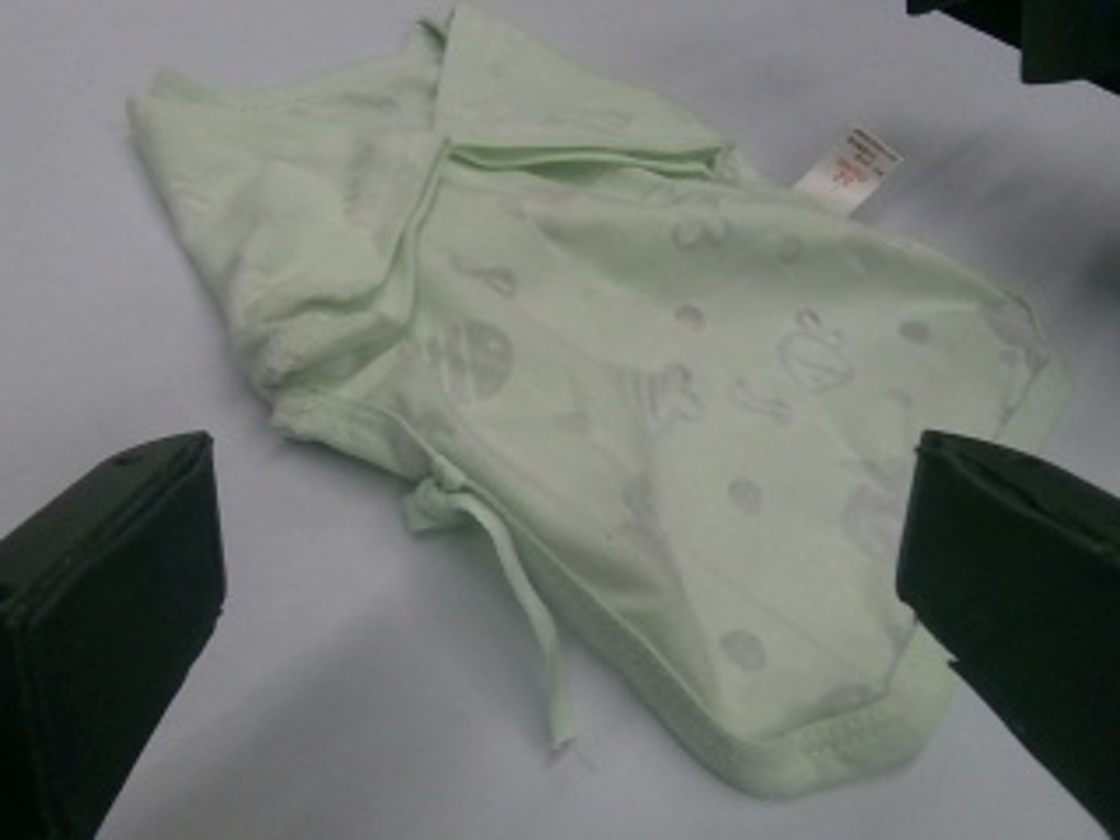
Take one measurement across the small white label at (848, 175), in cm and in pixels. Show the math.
Physical size ~ 2.0 cm
Endpoints: (831, 158), (871, 197)
Size in the image = sqrt((871 - 831)**2 + (197 - 158)**2) = 56 px
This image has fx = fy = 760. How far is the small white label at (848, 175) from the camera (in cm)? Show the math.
Distance = focal length * physical size / size in the image = 760 * 2.0 / 56 = 27.1 cm
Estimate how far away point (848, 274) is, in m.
0.224
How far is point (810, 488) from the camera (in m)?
0.181
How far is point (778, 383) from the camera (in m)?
0.203
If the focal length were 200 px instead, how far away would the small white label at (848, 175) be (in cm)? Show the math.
Distance = focal length * physical size / size in the image = 200 * 2.0 / 56 = 7.1 cm
